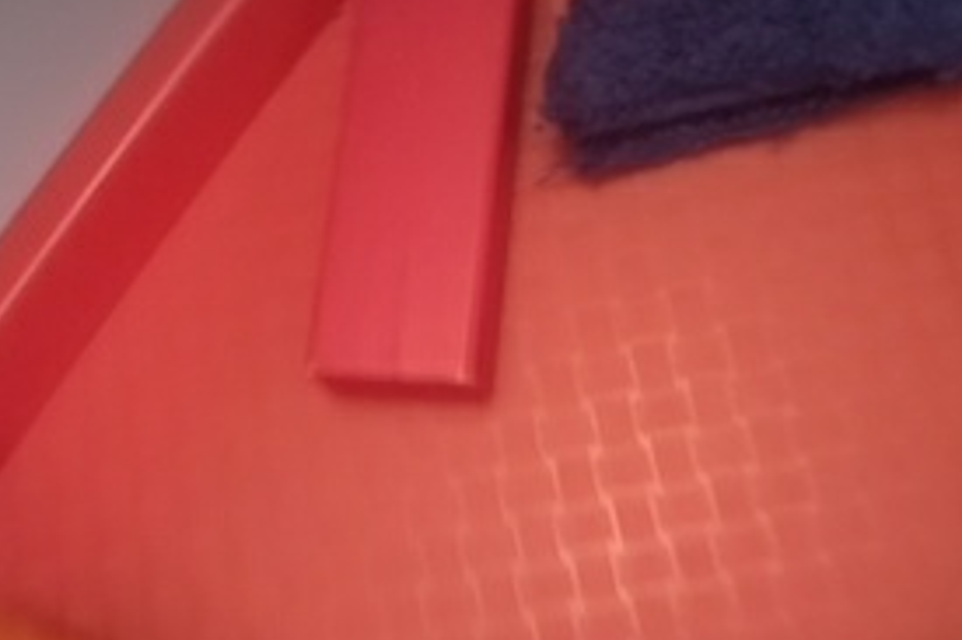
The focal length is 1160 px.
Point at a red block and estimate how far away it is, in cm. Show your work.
Location: (421, 187)
Endpoints: (343, 130), (510, 150)
Apparent span = √((510 − 343)² + (150 − 130)²) = 168 px
True span ≈ 2.9 cm
Depth = focal length × true span / apparent span = 1160 × 2.9 / 168 = 20.0 cm
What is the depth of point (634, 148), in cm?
20.1
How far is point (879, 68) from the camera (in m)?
0.192
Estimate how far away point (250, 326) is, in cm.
20.5
